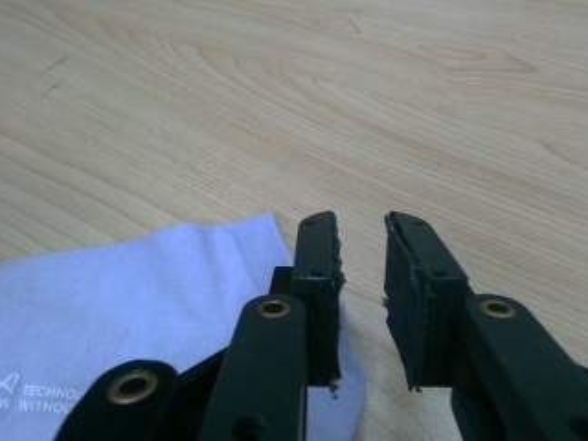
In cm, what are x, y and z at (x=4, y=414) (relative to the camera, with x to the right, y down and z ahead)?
(-9.5, 6.4, 14.0)

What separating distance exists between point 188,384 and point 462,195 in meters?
0.129

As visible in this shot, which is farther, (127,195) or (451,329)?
(127,195)

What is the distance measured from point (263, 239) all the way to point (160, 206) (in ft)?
0.173

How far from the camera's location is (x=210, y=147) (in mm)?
197

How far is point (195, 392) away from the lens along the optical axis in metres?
0.065

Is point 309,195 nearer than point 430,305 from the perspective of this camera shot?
No

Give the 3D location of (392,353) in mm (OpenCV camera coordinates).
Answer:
(32, 43, 127)

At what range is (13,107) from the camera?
24.6cm

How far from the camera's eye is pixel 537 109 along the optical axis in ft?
0.570

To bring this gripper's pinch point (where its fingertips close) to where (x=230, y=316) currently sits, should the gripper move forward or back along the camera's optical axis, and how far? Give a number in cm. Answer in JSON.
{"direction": "forward", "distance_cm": 3.3}

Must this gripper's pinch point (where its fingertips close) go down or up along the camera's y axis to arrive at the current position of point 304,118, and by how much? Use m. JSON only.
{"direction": "up", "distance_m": 0.057}

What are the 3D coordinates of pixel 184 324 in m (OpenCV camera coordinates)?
(-0.039, 0.037, 0.147)

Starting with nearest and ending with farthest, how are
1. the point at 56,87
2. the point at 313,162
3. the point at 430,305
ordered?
the point at 430,305
the point at 313,162
the point at 56,87

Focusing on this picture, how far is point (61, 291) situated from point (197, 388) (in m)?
0.125

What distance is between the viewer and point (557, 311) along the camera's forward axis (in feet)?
0.405

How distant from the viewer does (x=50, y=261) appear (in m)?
0.174

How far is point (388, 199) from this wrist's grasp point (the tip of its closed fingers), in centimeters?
5.6

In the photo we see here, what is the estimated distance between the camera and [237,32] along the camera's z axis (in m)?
0.252

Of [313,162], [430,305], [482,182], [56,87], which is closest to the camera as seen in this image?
[430,305]

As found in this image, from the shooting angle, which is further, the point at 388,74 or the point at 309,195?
the point at 388,74

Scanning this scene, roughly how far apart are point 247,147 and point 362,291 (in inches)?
3.60

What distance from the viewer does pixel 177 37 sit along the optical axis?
0.855ft

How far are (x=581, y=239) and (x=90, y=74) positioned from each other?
0.892ft

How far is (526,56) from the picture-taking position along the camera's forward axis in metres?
0.196

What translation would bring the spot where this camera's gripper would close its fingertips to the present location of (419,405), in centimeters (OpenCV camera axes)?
(2.0, 4.9, 0.5)

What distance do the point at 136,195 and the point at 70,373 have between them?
7.8 cm
